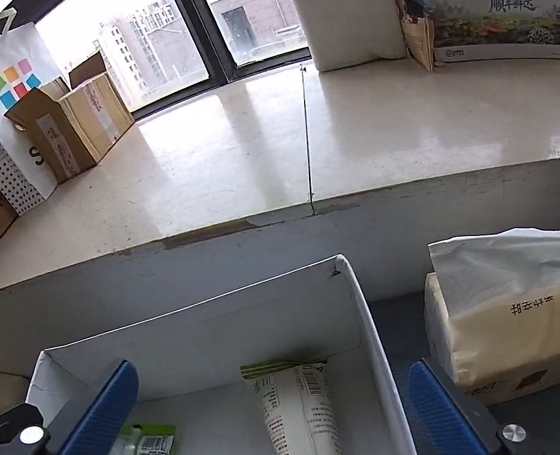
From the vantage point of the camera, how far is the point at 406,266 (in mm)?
301

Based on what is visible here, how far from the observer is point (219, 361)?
0.889 ft

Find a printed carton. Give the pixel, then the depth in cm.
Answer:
(498, 19), 38.0 cm

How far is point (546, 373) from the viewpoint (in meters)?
0.172

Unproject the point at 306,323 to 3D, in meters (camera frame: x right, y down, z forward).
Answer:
(0.020, 0.074, 0.253)

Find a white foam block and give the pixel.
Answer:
[348,16]

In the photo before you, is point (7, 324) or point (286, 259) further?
point (7, 324)

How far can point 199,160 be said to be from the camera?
414 millimetres

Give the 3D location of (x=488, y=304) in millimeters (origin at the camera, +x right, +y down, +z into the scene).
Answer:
(139, 47, 192)

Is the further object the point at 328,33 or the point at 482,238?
the point at 328,33

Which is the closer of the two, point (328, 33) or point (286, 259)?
point (286, 259)

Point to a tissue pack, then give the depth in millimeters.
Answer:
[520,326], 177 millimeters

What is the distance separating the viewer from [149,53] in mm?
716

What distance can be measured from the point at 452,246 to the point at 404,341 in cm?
13.8

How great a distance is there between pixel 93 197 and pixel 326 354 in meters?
0.412

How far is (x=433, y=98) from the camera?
35.6 centimetres

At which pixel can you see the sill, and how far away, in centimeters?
(387, 143), 30.5 centimeters

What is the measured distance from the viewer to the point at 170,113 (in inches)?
26.93

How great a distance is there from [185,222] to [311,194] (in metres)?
0.119

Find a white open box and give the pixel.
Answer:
(365, 321)

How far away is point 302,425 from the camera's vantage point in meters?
0.209

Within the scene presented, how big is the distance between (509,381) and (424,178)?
0.537ft
